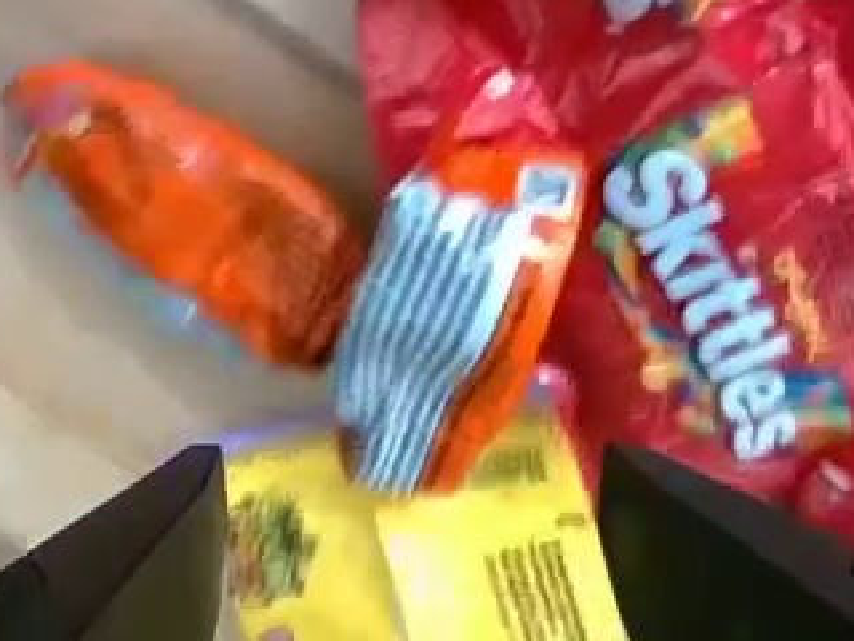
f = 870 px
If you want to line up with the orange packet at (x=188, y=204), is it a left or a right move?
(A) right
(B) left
B
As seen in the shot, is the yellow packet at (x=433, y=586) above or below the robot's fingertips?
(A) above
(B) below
B
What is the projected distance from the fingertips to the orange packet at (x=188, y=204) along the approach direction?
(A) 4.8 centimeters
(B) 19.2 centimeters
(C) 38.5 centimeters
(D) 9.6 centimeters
A
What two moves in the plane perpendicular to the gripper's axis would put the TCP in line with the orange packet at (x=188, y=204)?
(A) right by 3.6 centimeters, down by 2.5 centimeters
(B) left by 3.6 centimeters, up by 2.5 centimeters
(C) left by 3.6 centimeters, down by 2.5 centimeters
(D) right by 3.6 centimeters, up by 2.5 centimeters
B
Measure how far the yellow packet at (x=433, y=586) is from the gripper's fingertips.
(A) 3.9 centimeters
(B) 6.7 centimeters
B
